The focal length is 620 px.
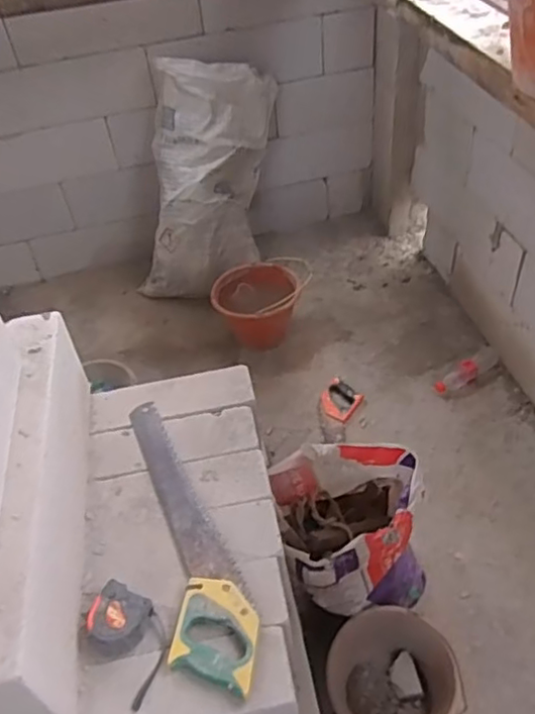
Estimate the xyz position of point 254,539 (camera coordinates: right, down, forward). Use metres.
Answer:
(-0.019, 0.275, 0.937)

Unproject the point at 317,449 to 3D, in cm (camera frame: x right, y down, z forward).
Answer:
(9.8, 18.1, 121.6)

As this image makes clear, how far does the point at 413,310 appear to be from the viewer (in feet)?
7.097

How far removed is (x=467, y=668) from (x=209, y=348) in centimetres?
125.8

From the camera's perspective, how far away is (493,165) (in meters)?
1.744

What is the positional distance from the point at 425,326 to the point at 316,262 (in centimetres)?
53.0

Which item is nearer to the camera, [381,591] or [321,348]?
[381,591]

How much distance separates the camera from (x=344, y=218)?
8.450 feet

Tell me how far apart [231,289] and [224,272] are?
0.387 feet

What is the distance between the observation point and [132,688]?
79.7 centimetres

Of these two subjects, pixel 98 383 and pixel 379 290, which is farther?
pixel 379 290

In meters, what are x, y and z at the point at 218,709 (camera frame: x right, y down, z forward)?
(-0.061, 0.436, 0.773)

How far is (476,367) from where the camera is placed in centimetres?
189.7

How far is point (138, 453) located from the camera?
3.520ft

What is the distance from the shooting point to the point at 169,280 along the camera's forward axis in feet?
7.374

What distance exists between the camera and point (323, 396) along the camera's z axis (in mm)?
1911

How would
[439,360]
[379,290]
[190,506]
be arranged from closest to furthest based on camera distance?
[190,506], [439,360], [379,290]

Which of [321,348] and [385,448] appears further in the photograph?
[321,348]

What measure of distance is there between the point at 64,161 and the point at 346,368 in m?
1.227

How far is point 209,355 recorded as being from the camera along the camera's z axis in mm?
2147

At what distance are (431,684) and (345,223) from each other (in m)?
1.760

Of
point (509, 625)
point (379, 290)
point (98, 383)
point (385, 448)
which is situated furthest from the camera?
point (379, 290)

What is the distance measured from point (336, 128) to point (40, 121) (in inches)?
41.59
